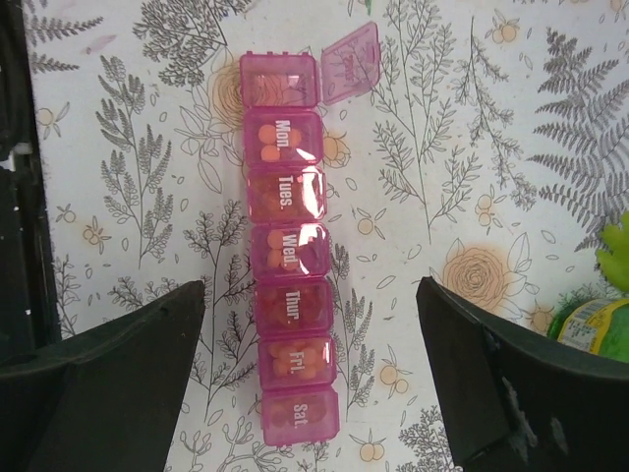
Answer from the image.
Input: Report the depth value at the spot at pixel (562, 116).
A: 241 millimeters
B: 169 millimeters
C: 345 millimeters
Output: A
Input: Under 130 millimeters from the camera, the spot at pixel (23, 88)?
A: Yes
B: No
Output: B
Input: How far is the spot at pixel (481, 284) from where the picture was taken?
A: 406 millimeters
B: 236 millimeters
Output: B
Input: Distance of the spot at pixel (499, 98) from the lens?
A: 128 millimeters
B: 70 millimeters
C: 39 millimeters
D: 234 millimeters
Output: D
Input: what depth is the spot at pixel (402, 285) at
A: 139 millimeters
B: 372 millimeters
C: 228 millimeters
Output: C
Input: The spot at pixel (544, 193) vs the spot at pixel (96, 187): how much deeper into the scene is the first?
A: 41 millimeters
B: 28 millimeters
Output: A
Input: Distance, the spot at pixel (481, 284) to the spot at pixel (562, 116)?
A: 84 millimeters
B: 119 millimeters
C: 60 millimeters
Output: B
